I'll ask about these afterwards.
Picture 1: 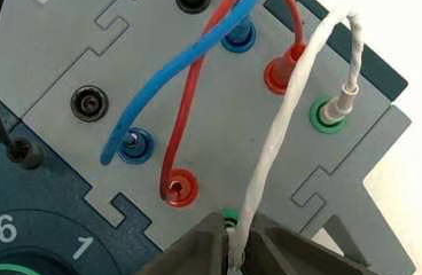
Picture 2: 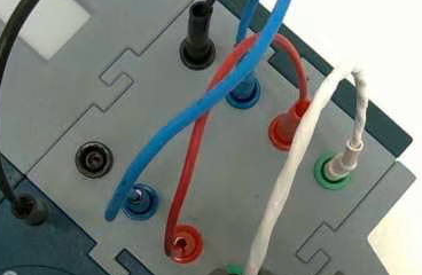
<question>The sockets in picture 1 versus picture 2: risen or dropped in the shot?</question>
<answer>risen</answer>
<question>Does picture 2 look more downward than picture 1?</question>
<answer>no</answer>
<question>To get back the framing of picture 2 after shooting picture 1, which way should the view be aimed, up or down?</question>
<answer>up</answer>
